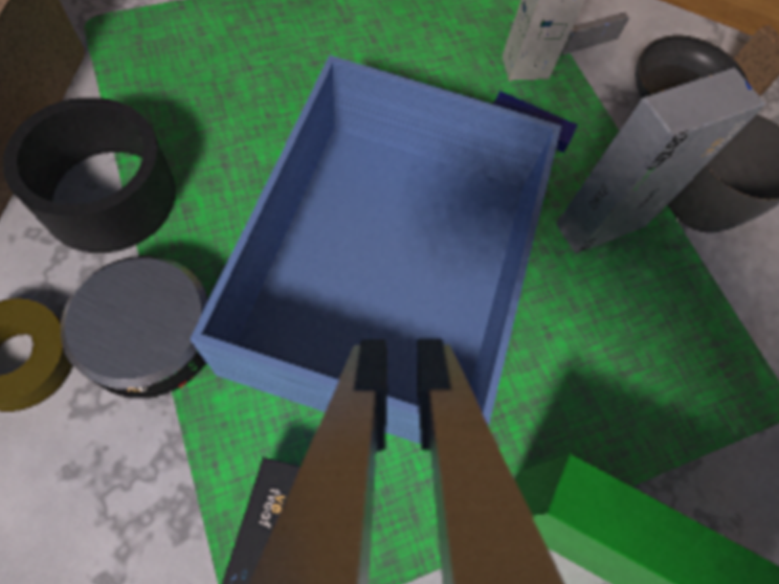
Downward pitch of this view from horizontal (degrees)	65
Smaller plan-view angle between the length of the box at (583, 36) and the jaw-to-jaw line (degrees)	23
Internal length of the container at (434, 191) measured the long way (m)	0.205
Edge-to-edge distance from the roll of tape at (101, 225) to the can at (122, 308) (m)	0.025
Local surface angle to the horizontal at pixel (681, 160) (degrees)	90
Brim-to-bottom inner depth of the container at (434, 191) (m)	0.066
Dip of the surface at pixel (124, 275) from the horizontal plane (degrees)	1
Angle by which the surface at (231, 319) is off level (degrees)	90
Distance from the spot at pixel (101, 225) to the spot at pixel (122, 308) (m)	0.061
